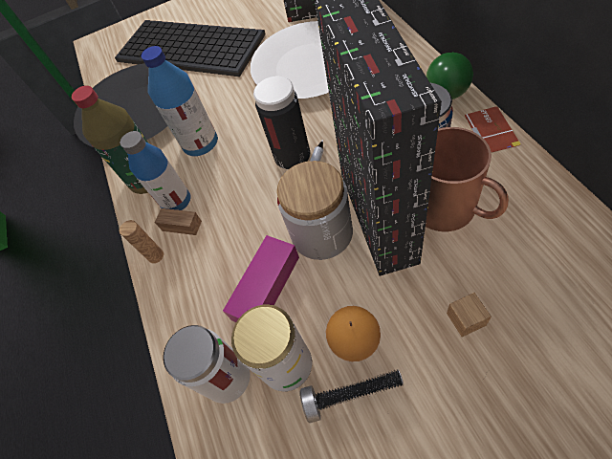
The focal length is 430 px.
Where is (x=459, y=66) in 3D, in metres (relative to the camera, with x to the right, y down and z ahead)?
(0.234, -0.248, 0.660)

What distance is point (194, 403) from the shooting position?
0.532 m

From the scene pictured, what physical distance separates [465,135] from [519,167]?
0.140 meters

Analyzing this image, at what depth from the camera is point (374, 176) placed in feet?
1.294

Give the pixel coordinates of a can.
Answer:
[272, 347]

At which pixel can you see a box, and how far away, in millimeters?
(381, 127), 344 millimeters

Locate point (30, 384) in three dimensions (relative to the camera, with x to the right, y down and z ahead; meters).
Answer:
(-1.020, 0.575, 1.601)

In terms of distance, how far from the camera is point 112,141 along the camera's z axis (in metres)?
0.621

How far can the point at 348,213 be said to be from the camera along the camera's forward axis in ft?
1.830

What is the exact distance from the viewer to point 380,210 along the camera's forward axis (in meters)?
0.444

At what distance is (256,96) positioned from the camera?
0.589 m

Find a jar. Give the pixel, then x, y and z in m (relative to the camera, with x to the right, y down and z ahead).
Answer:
(206, 364), at (-0.098, 0.133, 0.426)

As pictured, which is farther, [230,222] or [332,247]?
[230,222]

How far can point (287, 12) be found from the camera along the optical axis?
88.5 cm

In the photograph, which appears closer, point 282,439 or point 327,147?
point 282,439

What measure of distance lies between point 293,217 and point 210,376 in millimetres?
202

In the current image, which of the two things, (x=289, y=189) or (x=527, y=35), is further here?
(x=527, y=35)

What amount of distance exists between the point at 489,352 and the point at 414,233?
0.164 metres

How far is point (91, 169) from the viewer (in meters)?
2.136

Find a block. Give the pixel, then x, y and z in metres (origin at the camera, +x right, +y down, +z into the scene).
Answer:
(263,277), at (-0.055, 0.063, 0.564)

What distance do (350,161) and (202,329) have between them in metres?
0.257
